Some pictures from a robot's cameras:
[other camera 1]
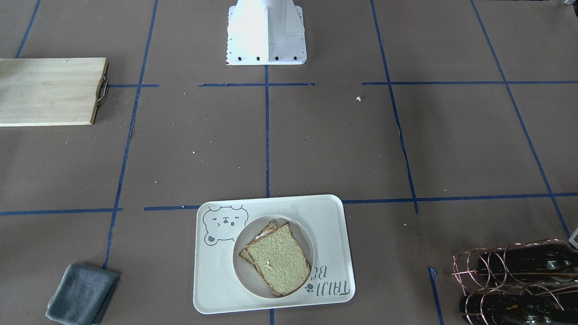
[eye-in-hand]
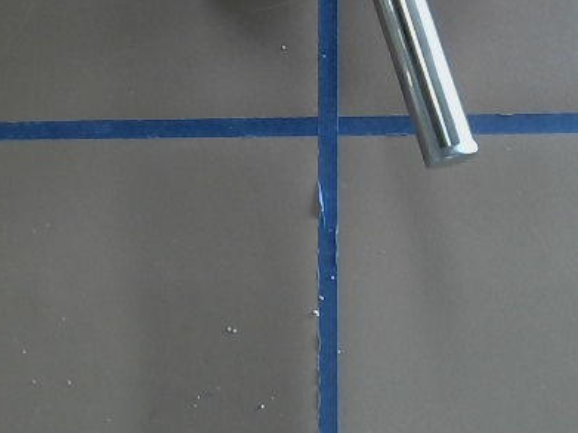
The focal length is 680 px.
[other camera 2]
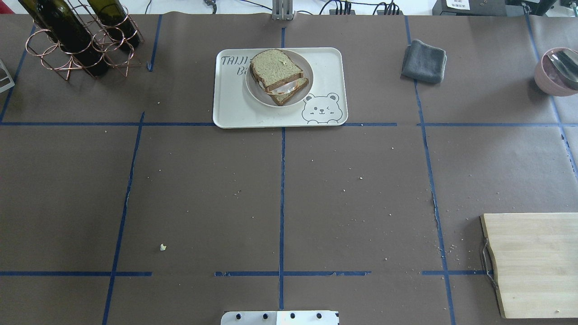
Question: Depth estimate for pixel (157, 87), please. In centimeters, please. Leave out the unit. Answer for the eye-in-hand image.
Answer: 35.9

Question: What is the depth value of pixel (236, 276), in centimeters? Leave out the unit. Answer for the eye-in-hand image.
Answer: 35.9

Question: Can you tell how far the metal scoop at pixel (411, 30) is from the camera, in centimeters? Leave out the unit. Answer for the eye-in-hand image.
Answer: 23.3

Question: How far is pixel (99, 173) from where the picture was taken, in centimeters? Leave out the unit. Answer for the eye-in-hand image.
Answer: 36.6

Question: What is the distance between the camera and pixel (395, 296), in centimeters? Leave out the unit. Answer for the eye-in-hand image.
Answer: 34.8

